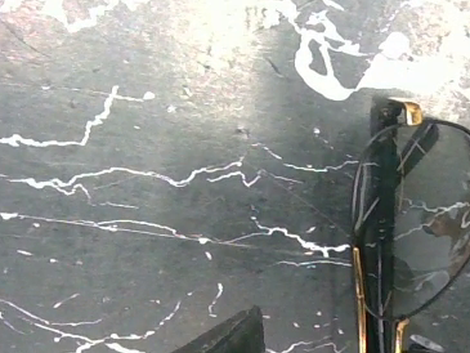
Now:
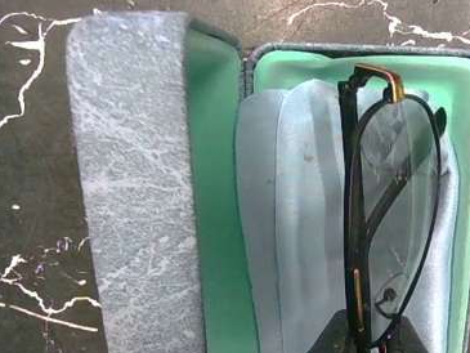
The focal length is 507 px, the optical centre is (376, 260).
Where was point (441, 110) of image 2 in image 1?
out of view
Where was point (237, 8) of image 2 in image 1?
out of view
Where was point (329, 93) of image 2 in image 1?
out of view
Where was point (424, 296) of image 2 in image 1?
out of view
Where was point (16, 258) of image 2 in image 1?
out of view
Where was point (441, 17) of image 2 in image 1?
out of view
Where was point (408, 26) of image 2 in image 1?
out of view
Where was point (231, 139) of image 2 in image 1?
out of view
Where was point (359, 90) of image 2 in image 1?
out of view
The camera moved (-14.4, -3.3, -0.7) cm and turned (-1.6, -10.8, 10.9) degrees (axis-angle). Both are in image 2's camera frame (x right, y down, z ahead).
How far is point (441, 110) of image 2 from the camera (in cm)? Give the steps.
In image 1: out of view, so can't triangulate
Depth ~ 14.3 cm
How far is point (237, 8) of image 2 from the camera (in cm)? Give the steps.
In image 1: out of view, so can't triangulate
Depth ~ 14.0 cm
